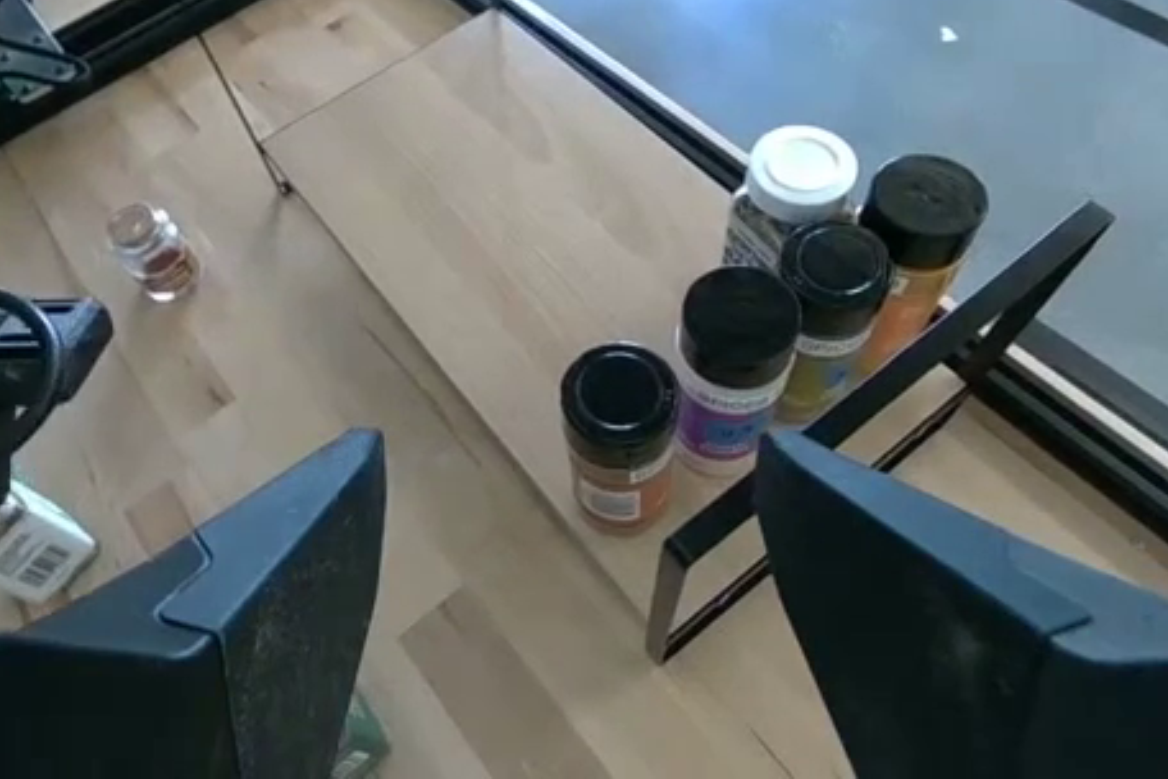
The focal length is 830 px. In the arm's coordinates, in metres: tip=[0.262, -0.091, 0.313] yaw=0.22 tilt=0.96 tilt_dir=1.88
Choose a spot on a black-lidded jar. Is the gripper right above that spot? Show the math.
Black-lidded jar: pixel (741, 308)
Spot straight below the gripper: (616, 757)
Error right in the picture ~ 0.060 m
Error up in the picture ~ 0.135 m
Picture right, in the arm's axes = (cos(yaw), sin(yaw)) = (cos(0.22), sin(0.22)) = (0.976, 0.218)
Picture up, in the arm's axes = (-sin(yaw), cos(yaw)) = (-0.218, 0.976)
Move = error right * picture right + error up * picture up = 0.060 * (0.976, 0.218) + 0.135 * (-0.218, 0.976) = (0.029, 0.145) m
Target = tip + move = (0.262, -0.091) + (0.029, 0.145) = (0.291, 0.054) m
Length of the move = sqrt(0.029**2 + 0.145**2) = 0.148 m
Lined up (within 0.02 m)? 0.148 >= 0.02, so no
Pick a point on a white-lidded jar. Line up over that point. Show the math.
White-lidded jar: pixel (16, 547)
Spot straight below the gripper: (616, 757)
Error right in the picture ~ -0.293 m
Error up in the picture ~ 0.092 m
Picture right, in the arm's axes = (cos(yaw), sin(yaw)) = (cos(0.22), sin(0.22)) = (0.976, 0.218)
Picture up, in the arm's axes = (-sin(yaw), cos(yaw)) = (-0.218, 0.976)
Move = error right * picture right + error up * picture up = -0.293 * (0.976, 0.218) + 0.092 * (-0.218, 0.976) = (-0.306, 0.026) m
Target = tip + move = (0.262, -0.091) + (-0.306, 0.026) = (-0.044, -0.065) m
Length of the move = sqrt((-0.306)**2 + 0.026**2) = 0.307 m
Lined up before the move (within 0.02 m)? 0.307 >= 0.02, so no
